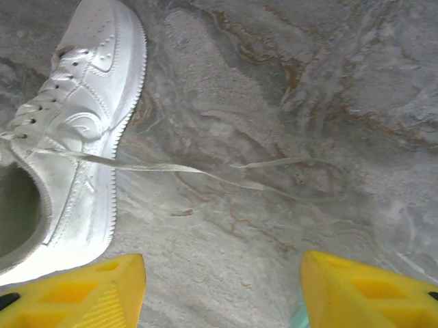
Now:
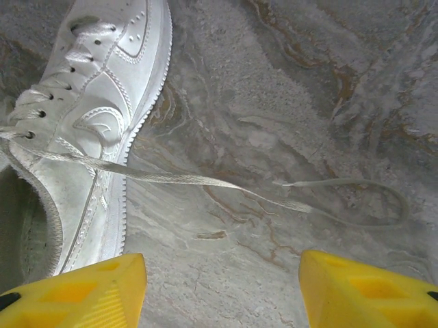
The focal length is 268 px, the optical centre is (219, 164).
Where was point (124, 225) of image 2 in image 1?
[113, 207]
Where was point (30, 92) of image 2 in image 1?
[24, 106]
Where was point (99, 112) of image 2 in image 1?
[78, 117]
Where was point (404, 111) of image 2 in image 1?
[346, 93]
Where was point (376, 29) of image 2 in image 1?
[319, 22]
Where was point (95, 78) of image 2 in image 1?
[74, 91]
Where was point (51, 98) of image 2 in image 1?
[40, 108]
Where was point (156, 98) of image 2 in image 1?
[135, 102]
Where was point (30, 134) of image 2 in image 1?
[24, 135]
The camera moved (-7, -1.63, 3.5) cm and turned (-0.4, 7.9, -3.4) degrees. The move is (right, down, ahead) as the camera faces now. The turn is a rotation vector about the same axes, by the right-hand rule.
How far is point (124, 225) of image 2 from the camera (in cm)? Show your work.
Match in image 1: (113, 207)
Lens distortion: small
With the camera's turn undone = (113, 207) rotated by (0.4, -7.9, 3.4) degrees = (65, 200)
Parallax in x = 65 − 124 = -59 px
Pixels from centre = 65 − 219 = -154 px
Depth = (focal length × move right − pixels from centre × move ahead) / parallax = (268 × (-7) − (-154) × 3.5) / (-59) = (-1876 − (-539)) / (-59) = -1337 / (-59) = 22.7 cm
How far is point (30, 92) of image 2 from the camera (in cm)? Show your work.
Match in image 1: (24, 106)
Lens distortion: small
With the camera's turn undone = (24, 106) rotated by (0.4, -7.9, 3.4) degrees = (-35, 83)
Parallax in x = -35 − 30 = -65 px
Pixels from centre = -35 − 219 = -254 px
Depth = (focal length × move right − pixels from centre × move ahead) / parallax = (268 × (-7) − (-254) × 3.5) / (-65) = (-1876 − (-889)) / (-65) = -987 / (-65) = 15.2 cm
